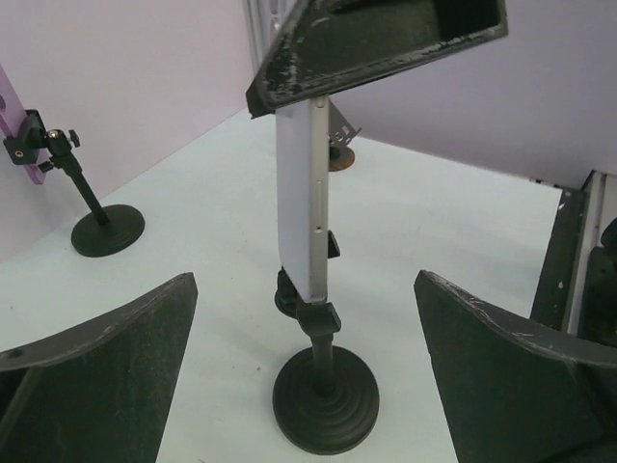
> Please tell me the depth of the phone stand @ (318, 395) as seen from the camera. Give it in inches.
15.7
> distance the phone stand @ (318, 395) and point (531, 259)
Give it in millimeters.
372
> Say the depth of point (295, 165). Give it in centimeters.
16.0
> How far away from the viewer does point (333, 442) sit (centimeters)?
36.9
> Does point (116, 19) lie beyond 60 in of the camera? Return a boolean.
False
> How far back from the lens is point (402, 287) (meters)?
0.520
